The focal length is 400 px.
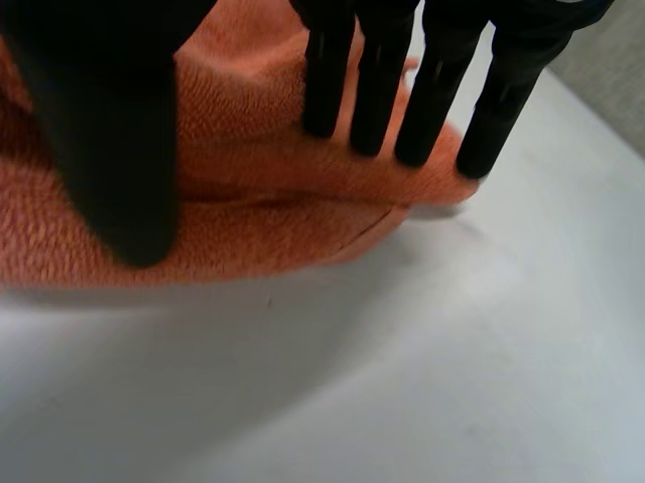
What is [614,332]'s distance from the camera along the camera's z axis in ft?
0.83

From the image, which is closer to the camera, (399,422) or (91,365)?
(91,365)

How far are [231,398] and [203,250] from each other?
5.3cm

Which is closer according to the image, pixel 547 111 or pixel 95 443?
pixel 95 443

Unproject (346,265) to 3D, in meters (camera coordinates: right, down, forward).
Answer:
(0.013, 0.012, 0.184)

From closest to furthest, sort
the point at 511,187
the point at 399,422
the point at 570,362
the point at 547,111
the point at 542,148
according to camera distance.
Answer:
the point at 399,422
the point at 570,362
the point at 511,187
the point at 542,148
the point at 547,111

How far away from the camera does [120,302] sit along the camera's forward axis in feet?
0.44

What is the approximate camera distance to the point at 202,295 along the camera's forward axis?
0.15m

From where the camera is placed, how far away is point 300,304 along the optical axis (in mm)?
162

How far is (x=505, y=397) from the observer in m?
0.18

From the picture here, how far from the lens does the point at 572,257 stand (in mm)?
288

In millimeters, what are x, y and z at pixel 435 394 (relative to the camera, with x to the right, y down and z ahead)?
(48, 65, 163)

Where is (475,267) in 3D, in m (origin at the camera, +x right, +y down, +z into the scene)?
(0.089, 0.017, 0.227)

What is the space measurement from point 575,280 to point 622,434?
102 millimetres

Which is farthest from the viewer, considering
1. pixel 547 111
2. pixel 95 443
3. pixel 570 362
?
pixel 547 111

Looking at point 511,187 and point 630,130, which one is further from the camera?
point 630,130

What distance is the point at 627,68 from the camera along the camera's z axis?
0.55m

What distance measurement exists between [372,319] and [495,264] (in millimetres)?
107

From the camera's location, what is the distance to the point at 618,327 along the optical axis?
25.9 centimetres

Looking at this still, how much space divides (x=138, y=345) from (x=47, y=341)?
0.084 ft

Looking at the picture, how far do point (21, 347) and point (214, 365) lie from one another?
0.06 metres

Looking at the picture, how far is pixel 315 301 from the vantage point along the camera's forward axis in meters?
0.17
